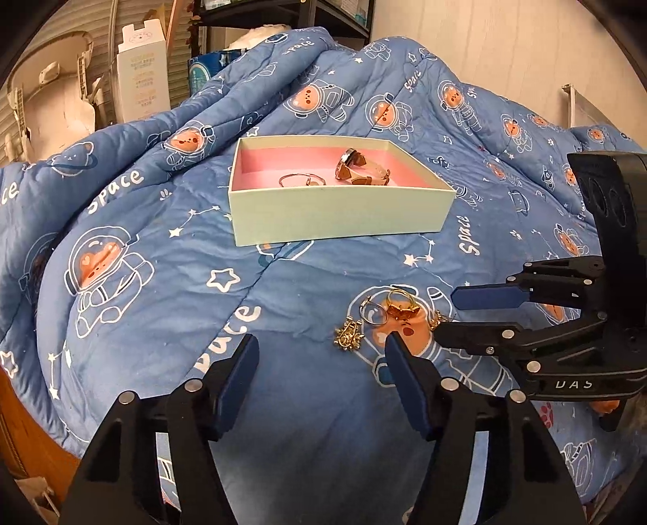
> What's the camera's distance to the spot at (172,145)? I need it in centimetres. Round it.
24 centimetres
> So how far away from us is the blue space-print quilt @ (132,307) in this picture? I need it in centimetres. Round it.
13 centimetres
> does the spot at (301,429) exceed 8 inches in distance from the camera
no
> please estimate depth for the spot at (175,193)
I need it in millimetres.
228 millimetres
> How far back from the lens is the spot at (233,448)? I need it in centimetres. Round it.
9 centimetres
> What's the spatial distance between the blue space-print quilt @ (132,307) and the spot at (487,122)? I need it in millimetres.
679 millimetres
